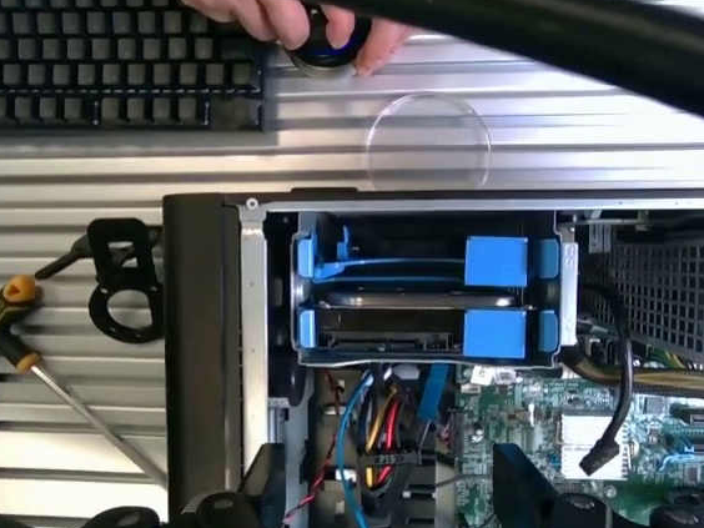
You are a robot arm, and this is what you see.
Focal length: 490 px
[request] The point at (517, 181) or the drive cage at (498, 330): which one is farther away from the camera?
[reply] The point at (517, 181)
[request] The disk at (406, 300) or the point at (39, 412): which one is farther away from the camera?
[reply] The point at (39, 412)
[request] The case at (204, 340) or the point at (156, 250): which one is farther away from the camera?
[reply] The point at (156, 250)
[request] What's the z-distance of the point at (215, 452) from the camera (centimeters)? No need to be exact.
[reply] 21 centimeters
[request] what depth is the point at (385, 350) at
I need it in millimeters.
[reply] 223 millimeters
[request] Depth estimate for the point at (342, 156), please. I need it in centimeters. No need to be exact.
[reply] 38 centimeters
